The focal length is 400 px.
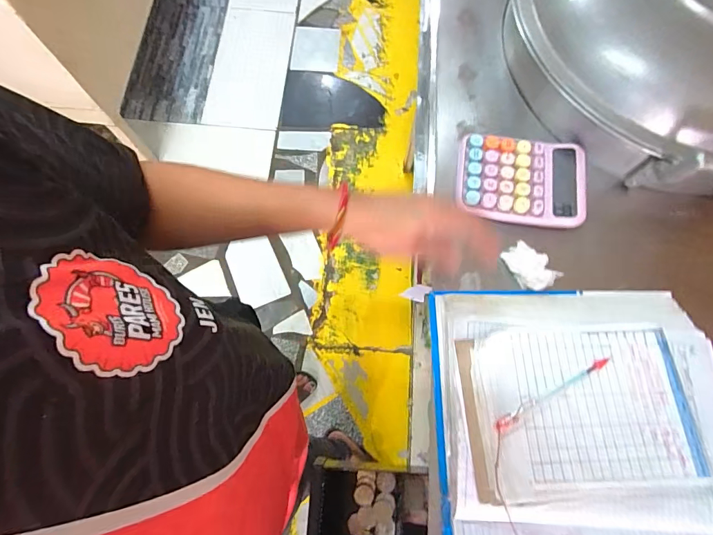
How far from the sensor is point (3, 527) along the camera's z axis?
14.1cm

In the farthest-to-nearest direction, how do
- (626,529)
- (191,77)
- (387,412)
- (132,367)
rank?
1. (191,77)
2. (387,412)
3. (626,529)
4. (132,367)

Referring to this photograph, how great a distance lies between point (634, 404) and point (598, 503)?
99 mm

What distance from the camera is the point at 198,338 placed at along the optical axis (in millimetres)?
229

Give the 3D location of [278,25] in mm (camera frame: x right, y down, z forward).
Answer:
(-355, -1104, 1832)

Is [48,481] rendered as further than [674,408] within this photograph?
No

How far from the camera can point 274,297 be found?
1383mm

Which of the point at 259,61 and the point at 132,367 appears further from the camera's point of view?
the point at 259,61

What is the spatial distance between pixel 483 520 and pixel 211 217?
0.388 metres

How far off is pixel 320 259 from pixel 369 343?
0.335m

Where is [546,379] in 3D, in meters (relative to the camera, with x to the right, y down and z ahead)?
(0.187, 0.110, 0.395)

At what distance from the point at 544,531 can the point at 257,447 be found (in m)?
0.289

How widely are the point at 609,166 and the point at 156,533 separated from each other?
581mm

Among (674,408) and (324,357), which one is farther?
(324,357)

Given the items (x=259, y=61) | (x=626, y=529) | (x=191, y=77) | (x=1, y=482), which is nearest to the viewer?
(x=1, y=482)

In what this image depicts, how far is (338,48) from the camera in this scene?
1.743 m

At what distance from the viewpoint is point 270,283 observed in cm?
138.3

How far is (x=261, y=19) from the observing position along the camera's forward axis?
5.977ft

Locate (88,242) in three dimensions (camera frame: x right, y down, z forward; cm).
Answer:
(-14.0, -1.3, 20.9)

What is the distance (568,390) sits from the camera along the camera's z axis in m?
0.391

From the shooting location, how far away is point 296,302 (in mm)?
1391

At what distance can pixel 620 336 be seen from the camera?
41.0 centimetres

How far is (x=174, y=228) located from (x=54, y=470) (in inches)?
10.38
